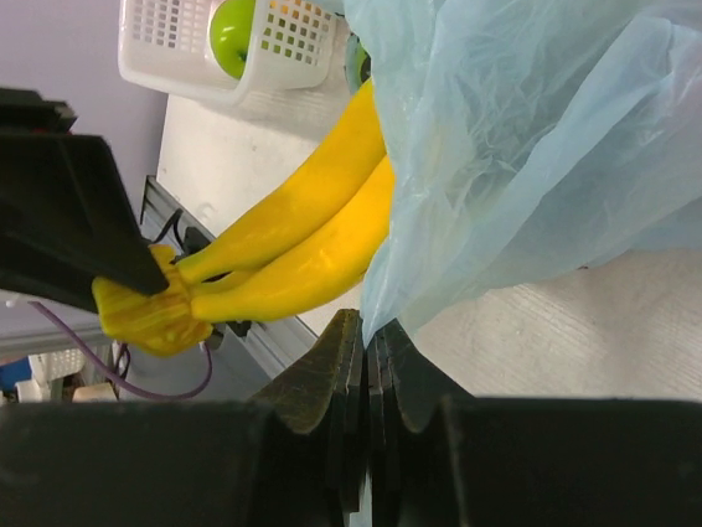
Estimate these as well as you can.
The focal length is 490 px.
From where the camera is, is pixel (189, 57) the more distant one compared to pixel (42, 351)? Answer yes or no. no
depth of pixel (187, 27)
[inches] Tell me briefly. Pixel (187, 27) sits about 24.9 in away.
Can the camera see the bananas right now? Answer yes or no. yes
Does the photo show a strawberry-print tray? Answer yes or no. no
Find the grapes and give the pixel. I can't see the grapes here.
